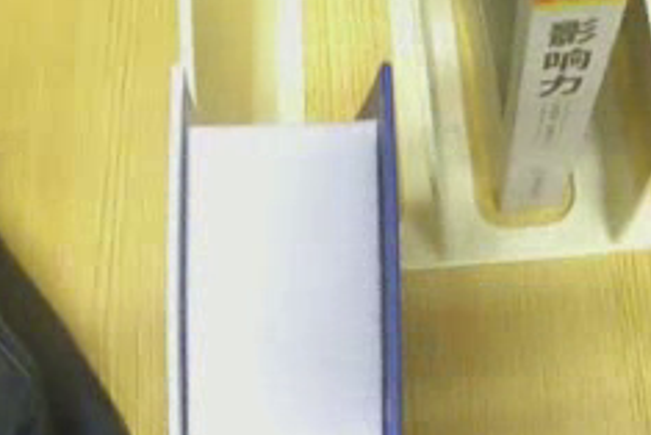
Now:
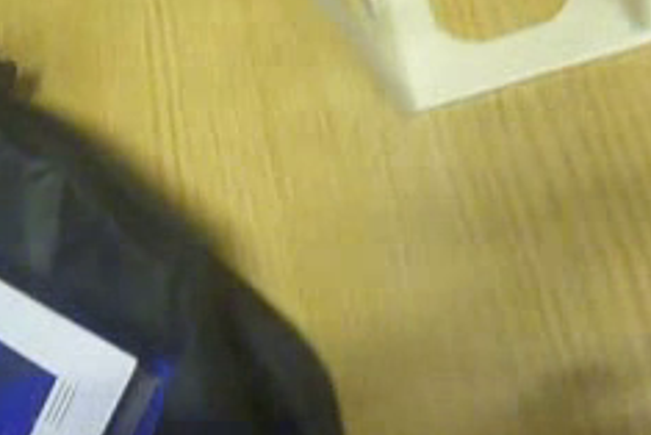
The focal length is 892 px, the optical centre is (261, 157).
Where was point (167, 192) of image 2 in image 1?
[89, 287]
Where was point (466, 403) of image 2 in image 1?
out of view
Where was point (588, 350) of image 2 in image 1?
out of view
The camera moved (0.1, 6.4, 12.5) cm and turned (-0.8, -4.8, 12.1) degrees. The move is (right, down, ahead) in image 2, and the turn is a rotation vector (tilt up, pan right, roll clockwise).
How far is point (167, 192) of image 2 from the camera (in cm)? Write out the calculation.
Same point in image 1: (89, 287)
Lens distortion: too large to triangulate
Depth ≈ 30.6 cm
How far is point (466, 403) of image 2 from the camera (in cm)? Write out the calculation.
Same point in image 1: out of view, so can't triangulate
Depth ≈ 24.1 cm
